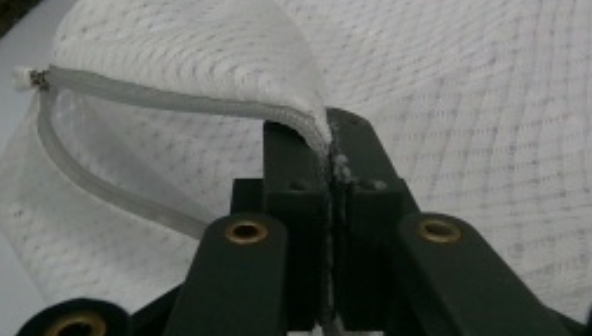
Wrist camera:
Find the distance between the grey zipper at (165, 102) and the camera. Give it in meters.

about 0.125 m

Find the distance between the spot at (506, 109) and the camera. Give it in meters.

about 0.176 m

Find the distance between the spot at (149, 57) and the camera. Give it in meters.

about 0.133 m

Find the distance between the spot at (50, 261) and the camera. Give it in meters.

about 0.195 m

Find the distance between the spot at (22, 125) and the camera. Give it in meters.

about 0.223 m

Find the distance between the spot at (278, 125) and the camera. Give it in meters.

about 0.107 m

